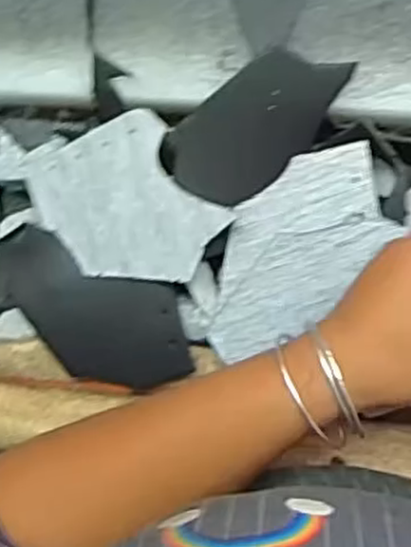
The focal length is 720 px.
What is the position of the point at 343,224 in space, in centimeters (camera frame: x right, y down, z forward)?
(8.1, -2.8, 43.4)

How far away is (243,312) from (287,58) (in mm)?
149

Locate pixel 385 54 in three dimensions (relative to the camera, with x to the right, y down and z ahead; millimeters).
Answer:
(102, -124, 428)

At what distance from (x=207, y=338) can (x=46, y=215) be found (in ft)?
0.44

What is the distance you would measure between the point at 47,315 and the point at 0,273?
0.144ft

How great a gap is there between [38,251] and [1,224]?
0.114ft

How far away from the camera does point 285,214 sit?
44.1 cm

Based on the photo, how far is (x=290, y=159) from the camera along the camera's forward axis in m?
0.44

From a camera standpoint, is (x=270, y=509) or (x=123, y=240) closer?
(x=270, y=509)

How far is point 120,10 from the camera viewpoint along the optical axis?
0.45 meters

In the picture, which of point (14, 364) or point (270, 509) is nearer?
point (270, 509)

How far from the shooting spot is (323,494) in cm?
27.4

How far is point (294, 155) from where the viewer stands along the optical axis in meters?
0.44

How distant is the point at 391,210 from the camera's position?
0.43 meters

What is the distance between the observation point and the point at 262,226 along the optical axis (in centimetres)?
44.2

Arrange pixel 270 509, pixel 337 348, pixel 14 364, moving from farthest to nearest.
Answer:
1. pixel 14 364
2. pixel 337 348
3. pixel 270 509

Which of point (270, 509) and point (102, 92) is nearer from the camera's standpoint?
point (270, 509)

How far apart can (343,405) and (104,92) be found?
0.24 meters

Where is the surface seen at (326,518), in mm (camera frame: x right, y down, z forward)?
(44, 89, 257)

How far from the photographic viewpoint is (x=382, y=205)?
0.43m

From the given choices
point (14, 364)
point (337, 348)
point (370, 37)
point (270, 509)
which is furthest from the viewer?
point (14, 364)

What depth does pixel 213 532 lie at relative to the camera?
252 mm

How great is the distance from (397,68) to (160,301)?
0.630ft
